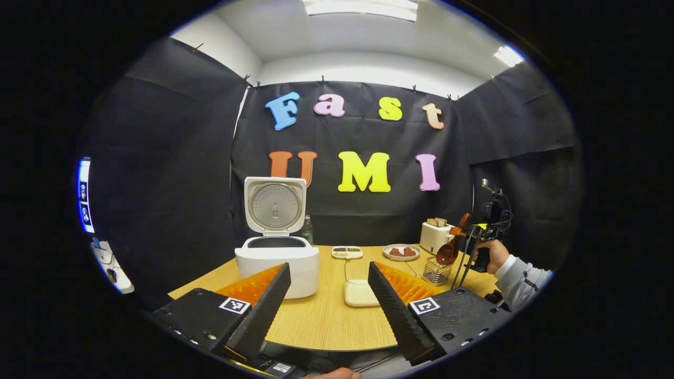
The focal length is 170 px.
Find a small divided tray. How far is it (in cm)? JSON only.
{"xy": [347, 252], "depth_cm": 73.8}
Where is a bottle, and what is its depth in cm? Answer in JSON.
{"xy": [307, 230], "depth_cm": 76.7}
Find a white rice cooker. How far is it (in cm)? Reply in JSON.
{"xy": [276, 259], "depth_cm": 34.0}
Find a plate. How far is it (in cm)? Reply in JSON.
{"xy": [402, 251], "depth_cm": 70.7}
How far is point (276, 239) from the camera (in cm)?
55.6
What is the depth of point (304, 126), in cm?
101.3
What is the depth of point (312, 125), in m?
1.016
